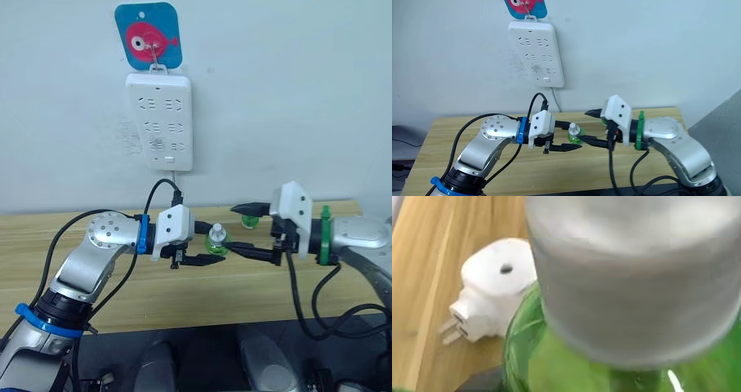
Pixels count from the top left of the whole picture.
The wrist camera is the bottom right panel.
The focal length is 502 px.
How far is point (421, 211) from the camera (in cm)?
45.1
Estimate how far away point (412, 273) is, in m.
0.390
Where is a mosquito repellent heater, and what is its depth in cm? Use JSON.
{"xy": [493, 287], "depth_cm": 31.5}
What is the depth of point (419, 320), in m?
0.352
